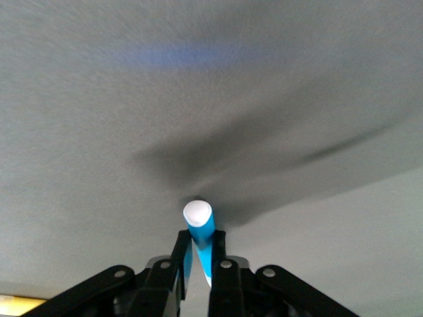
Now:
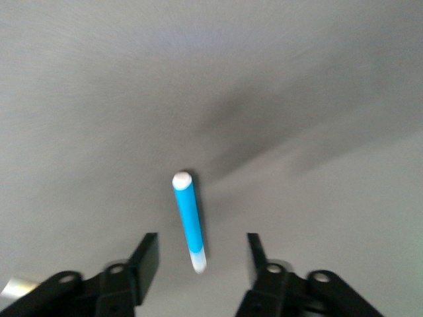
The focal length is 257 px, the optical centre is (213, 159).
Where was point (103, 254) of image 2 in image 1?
[93, 266]
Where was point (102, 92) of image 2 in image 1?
[81, 26]
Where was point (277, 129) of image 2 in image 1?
[394, 109]
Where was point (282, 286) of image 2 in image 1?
on the gripper
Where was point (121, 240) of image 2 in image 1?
[118, 252]
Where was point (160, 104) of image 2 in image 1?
[201, 57]
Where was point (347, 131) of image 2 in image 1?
out of view
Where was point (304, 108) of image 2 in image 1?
out of view
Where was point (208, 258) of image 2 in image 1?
hidden
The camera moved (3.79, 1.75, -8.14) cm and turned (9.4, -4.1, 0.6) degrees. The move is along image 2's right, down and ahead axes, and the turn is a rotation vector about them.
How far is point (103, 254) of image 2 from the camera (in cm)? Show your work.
In image 1: (93, 266)
Lens distortion: small
Corrected for the turn = (93, 266) rotated by (-9.4, 4.1, -0.6) degrees = (107, 316)
Shift in y = 316 - 254 = 62 px
Pixels from centre = 316 - 159 = 157 px
Depth = (focal length * move down - pixels from centre * move ahead) / shift = (257 * 1.75 - 157 * (-8.14)) / 62 = (449.75 - (-1277.98)) / 62 = 1727.73 / 62 = 27.9 cm
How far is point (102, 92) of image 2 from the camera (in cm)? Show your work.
In image 1: (81, 26)
Lens distortion: small
Corrected for the turn = (81, 26) rotated by (-9.4, 4.1, -0.6) degrees = (110, 80)
Shift in y = 80 - 92 = -12 px
Pixels from centre = 80 - 159 = -79 px
Depth = (focal length * move down - pixels from centre * move ahead) / shift = (257 * 1.75 - (-79) * (-8.14)) / (-12) = (449.75 - 643.06) / (-12) = -193.31 / (-12) = 16.1 cm
